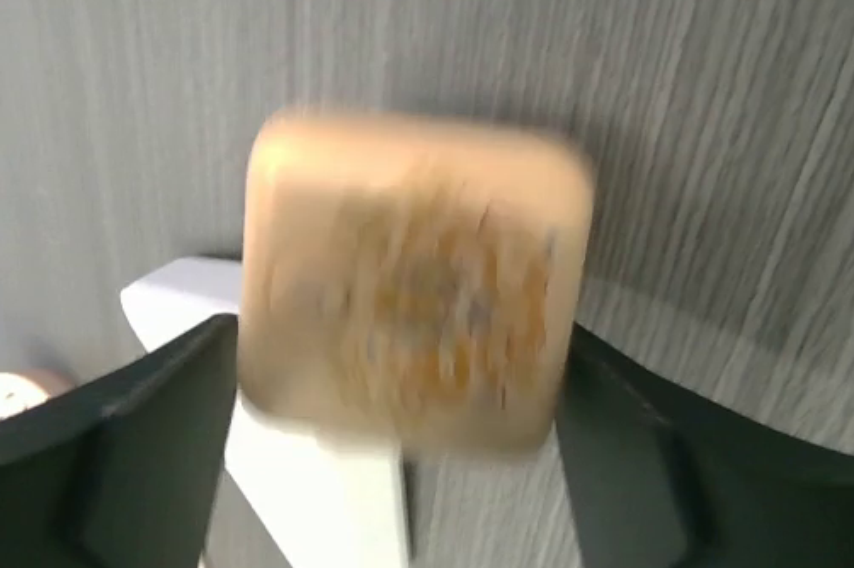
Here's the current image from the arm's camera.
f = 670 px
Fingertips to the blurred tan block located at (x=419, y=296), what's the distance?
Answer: around 24 mm
